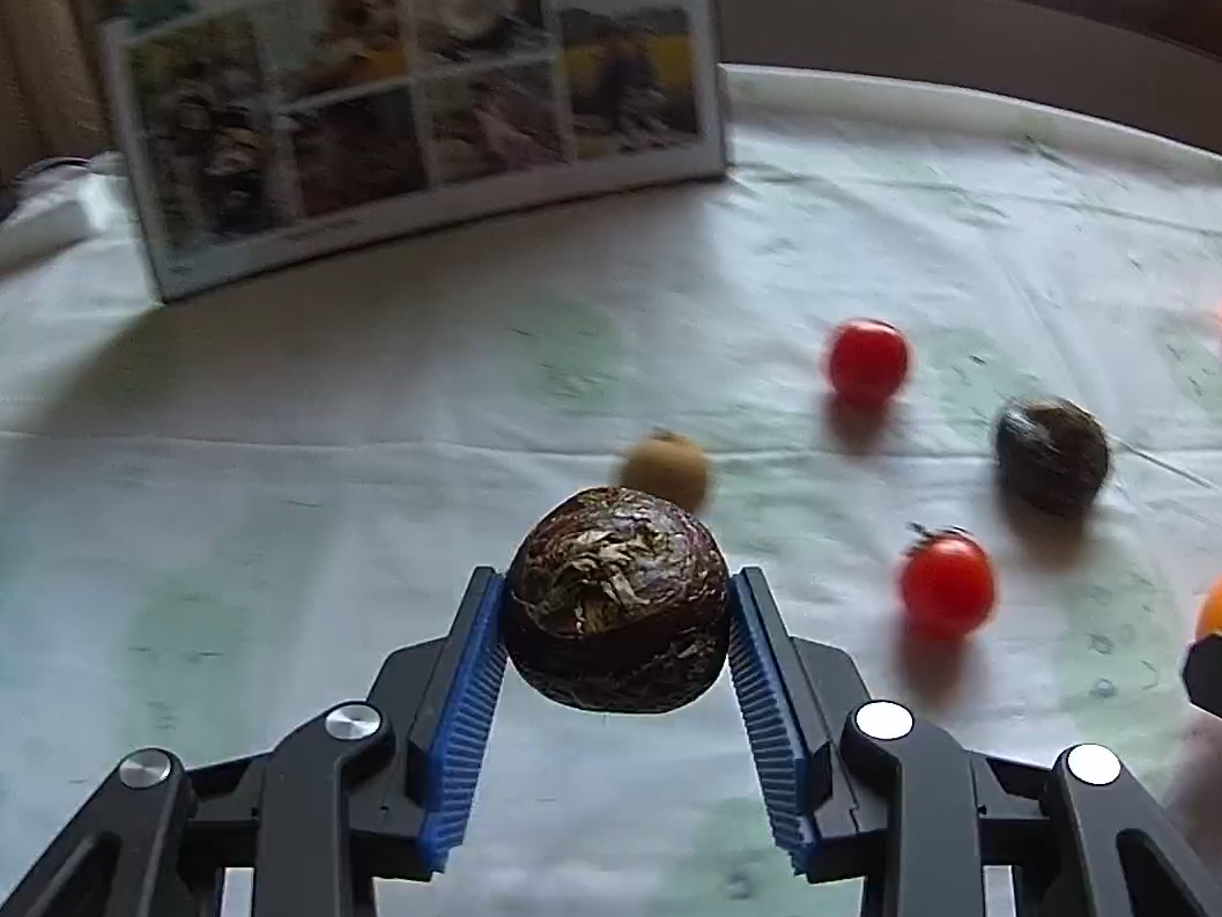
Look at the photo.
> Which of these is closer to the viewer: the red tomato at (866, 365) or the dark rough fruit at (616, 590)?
the dark rough fruit
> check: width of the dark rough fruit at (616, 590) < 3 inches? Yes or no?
yes
